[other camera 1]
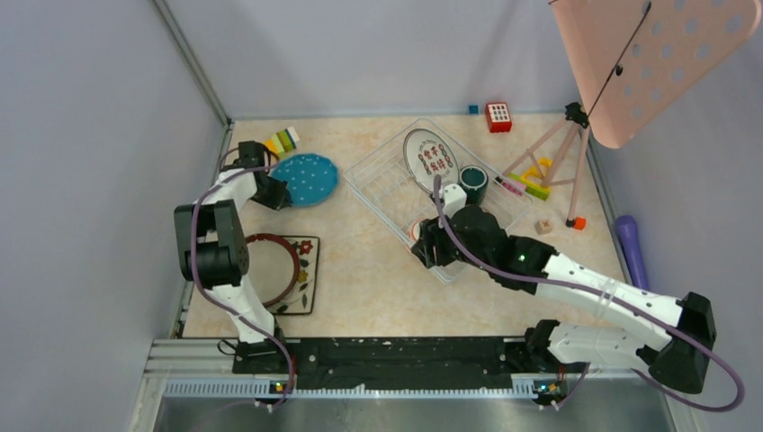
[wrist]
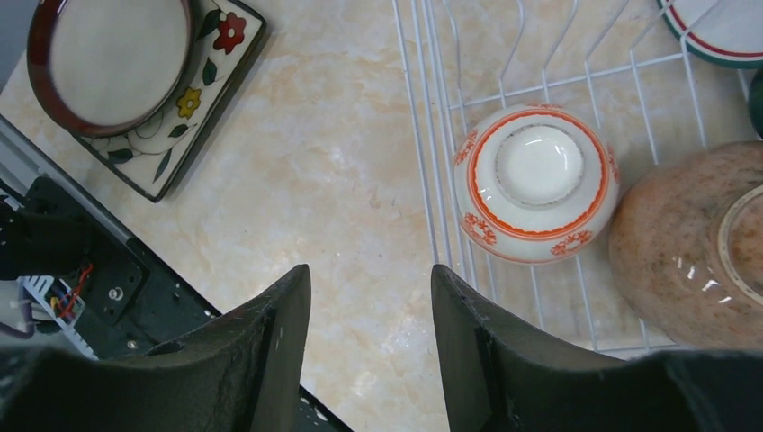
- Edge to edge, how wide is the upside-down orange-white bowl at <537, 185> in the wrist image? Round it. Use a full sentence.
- A grasp on the upside-down orange-white bowl at <537, 185> in the wrist image requires a jaw opening of about 0.09 m.
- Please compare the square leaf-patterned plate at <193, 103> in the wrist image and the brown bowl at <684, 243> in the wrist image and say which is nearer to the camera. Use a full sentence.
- When the square leaf-patterned plate at <193, 103> in the wrist image and the brown bowl at <684, 243> in the wrist image are compared by distance to the camera, the closer is the brown bowl.
